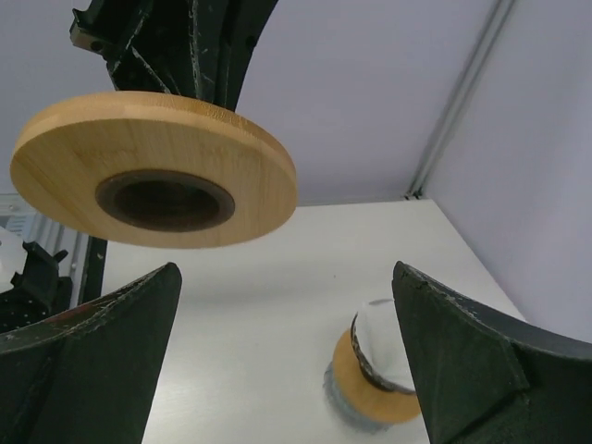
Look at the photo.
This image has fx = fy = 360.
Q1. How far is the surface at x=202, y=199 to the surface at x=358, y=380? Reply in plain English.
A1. The distance separating the surface at x=202, y=199 and the surface at x=358, y=380 is roughly 31.9 centimeters.

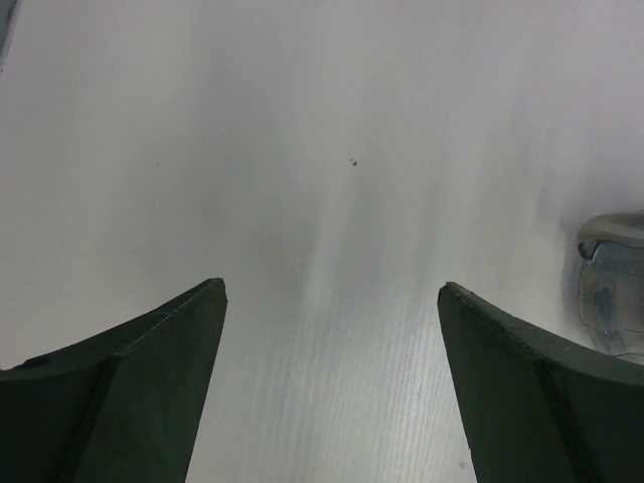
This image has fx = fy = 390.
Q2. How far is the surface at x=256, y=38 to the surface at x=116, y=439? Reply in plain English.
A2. The distance separating the surface at x=256, y=38 and the surface at x=116, y=439 is roughly 21.0 centimeters.

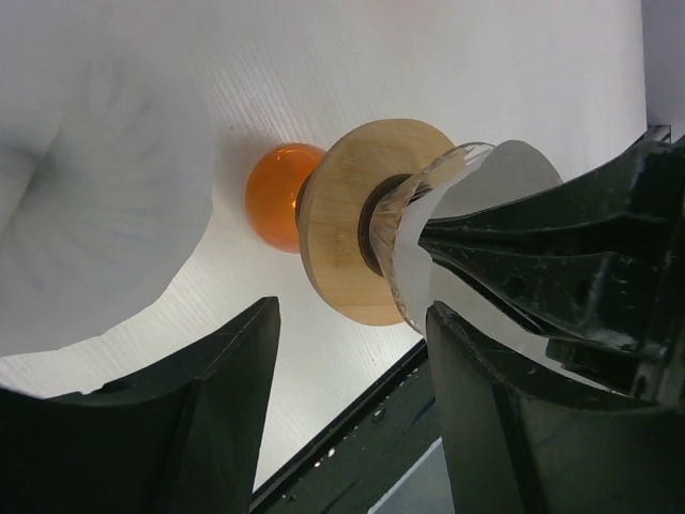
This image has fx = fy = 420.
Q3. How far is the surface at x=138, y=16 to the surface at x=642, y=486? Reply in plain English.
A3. The distance separating the surface at x=138, y=16 and the surface at x=642, y=486 is roughly 32.7 centimeters.

